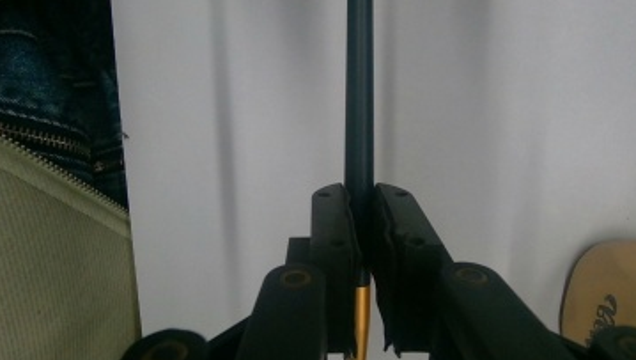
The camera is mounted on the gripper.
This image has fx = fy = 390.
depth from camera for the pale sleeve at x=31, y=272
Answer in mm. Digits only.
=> 180
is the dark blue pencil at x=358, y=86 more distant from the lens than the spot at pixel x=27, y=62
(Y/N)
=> N
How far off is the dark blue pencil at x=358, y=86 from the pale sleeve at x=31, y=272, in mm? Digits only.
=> 183
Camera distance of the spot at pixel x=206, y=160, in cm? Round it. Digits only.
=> 20
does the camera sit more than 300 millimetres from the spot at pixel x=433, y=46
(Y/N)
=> N
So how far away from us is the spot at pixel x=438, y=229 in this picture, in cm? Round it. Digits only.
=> 21
